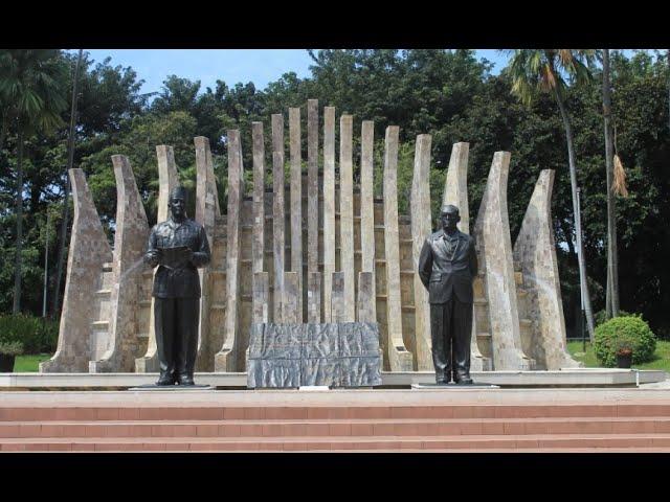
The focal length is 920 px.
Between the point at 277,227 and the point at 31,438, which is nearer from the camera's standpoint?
the point at 31,438

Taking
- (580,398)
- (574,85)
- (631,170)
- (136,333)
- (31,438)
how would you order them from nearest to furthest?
(31,438), (580,398), (136,333), (574,85), (631,170)

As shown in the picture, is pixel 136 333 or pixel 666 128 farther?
pixel 666 128

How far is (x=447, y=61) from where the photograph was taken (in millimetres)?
44062

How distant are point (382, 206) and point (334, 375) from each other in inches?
299

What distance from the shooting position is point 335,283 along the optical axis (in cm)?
1830

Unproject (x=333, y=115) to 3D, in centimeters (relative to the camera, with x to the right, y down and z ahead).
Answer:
(-4, -306, 2080)

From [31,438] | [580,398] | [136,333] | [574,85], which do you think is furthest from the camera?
[574,85]

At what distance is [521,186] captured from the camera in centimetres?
3716

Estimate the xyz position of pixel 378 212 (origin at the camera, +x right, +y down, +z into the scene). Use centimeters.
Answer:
(99, -87, 2097)

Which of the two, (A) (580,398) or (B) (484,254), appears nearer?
(A) (580,398)

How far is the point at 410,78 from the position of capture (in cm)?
4206

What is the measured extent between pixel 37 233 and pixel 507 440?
112 ft

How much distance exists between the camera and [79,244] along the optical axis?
64.2 ft

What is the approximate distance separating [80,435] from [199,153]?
1210 cm

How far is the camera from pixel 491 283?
19.5 metres

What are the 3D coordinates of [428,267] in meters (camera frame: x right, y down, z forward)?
(1.28, 0.22, 12.55)

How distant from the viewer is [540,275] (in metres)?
20.0

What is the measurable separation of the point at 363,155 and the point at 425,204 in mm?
1864

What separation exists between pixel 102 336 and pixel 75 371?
3.05ft

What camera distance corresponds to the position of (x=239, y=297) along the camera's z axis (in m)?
19.8

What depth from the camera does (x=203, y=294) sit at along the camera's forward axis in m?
19.4

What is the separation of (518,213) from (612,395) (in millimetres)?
26621
